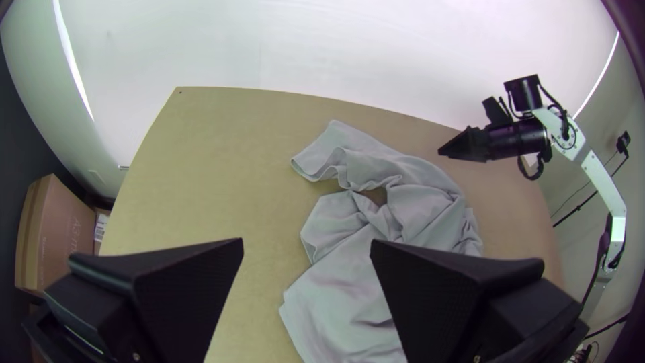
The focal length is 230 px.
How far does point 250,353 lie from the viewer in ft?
0.749

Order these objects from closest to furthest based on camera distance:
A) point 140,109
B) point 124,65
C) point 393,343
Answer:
point 393,343
point 124,65
point 140,109

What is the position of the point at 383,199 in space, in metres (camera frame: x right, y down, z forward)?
(0.129, 0.027, 0.383)

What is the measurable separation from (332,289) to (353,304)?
3.7cm

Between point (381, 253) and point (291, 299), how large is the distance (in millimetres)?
222

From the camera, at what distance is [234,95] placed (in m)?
0.477

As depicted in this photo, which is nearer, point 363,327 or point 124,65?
point 363,327

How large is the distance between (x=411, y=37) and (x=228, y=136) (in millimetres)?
443

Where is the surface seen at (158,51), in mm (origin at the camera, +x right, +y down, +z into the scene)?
(-356, -316, 400)

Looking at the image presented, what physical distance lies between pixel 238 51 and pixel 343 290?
503 mm

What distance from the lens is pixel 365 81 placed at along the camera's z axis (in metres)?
0.504

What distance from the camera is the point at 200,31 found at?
38.2 centimetres

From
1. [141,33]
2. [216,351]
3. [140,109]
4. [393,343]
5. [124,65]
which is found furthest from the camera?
[140,109]

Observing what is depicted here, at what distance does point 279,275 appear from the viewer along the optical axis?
0.294 metres

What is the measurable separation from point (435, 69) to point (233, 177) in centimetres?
52.2

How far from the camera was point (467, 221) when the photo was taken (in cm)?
38.4

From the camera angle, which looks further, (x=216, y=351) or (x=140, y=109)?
(x=140, y=109)

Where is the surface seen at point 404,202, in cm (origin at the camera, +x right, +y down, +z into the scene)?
(16.2, 3.0, 36.6)

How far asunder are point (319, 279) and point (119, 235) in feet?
1.045

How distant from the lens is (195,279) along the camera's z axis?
64 millimetres

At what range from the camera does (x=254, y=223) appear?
1.077 ft

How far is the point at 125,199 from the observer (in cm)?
30.5

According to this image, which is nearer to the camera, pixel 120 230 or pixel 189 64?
pixel 120 230
